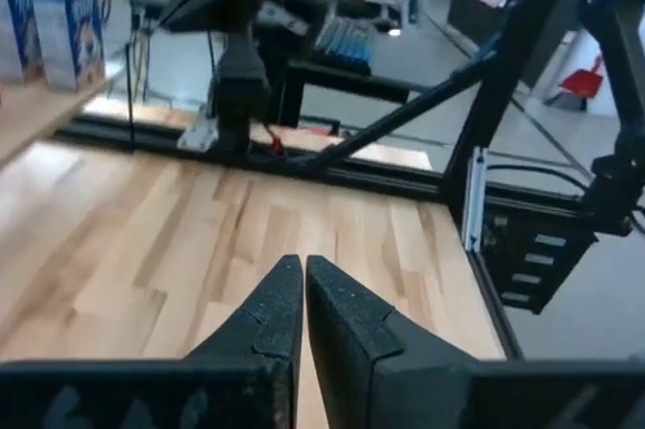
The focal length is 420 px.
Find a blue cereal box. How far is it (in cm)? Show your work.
Location: (68, 13)
Edges: (39, 32), (100, 23)
Size in pixels = √((100 - 39)² + (32 - 23)²) = 62 px
Actual size ≈ 7.3 cm
Depth = focal length · actual size / size in pixels = 420 · 7.3 / 62 = 49.5 cm
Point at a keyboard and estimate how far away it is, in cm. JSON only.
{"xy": [347, 35], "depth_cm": 116.1}
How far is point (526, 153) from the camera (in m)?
3.042
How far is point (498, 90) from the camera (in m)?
0.565
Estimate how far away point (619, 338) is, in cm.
160.2
